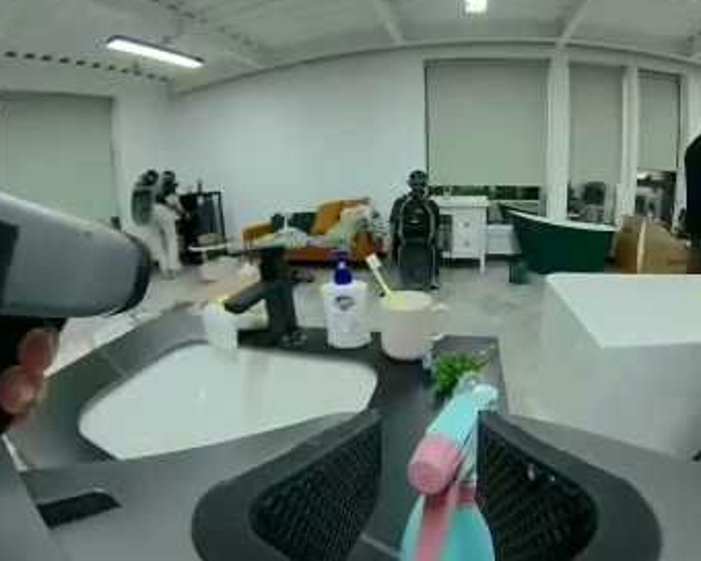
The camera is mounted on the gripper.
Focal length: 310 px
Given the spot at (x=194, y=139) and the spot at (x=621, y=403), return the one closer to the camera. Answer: The spot at (x=621, y=403) is nearer.
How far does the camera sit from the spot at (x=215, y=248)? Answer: Approximately 11 feet.
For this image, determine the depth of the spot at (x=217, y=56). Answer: 11 feet.
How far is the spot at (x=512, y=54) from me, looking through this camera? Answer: I'd estimate 9 feet.
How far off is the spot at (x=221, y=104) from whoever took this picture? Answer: Approximately 13 feet.
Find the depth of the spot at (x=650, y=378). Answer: Roughly 2 feet.
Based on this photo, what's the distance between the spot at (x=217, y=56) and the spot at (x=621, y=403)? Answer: Around 16 feet.
